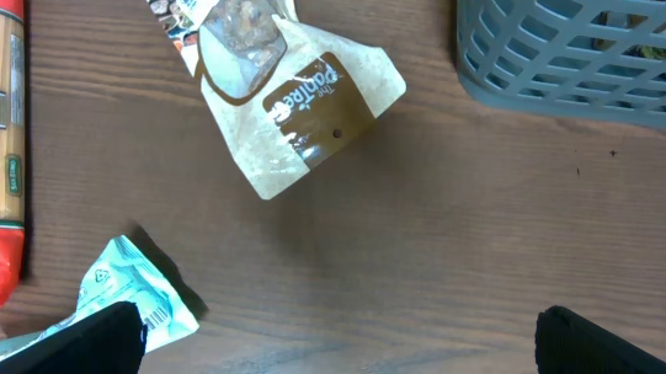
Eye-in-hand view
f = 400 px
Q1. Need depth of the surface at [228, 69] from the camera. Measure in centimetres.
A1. 34.1 centimetres.

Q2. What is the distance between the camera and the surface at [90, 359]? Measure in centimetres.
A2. 7.9 centimetres.

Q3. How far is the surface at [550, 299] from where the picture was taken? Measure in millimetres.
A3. 303 millimetres.

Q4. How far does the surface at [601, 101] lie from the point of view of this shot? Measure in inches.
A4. 11.5 inches.

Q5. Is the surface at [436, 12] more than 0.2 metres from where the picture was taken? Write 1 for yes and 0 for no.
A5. 1

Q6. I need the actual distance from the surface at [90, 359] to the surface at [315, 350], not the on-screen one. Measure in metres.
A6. 0.229 metres.

